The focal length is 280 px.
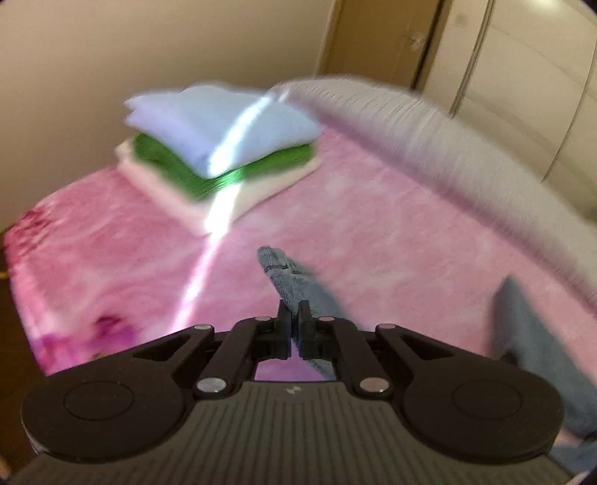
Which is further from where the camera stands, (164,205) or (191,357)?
(164,205)

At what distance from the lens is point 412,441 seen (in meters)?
0.042

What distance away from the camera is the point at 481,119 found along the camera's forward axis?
149.5 centimetres

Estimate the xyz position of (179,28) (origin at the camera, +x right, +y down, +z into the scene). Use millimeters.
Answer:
(-594, -1103, 1051)

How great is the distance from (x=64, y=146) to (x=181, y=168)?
1.249m

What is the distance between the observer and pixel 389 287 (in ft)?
1.141

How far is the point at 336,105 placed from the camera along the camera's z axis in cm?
68.5

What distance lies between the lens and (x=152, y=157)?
35.4 cm

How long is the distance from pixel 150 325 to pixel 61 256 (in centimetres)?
16.4

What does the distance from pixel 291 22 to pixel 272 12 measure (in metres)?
0.185

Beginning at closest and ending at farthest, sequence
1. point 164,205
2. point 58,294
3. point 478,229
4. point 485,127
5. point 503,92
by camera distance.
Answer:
point 58,294, point 164,205, point 478,229, point 503,92, point 485,127

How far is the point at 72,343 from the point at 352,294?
319 millimetres

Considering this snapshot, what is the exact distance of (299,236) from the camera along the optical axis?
0.370 metres

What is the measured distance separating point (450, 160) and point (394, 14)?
154.7 cm

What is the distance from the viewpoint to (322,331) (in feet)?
0.351

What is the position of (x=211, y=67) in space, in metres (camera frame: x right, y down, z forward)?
(-0.494, -1.042, 1.398)

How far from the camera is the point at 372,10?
1385 mm

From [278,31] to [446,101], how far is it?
1254 mm

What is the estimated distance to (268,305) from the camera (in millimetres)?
283

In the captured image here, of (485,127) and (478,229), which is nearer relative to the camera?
(478,229)

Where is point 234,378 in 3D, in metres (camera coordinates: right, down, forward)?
(-0.015, 0.036, 0.066)

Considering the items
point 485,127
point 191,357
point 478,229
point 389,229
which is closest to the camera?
point 191,357

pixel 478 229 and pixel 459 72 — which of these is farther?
pixel 459 72
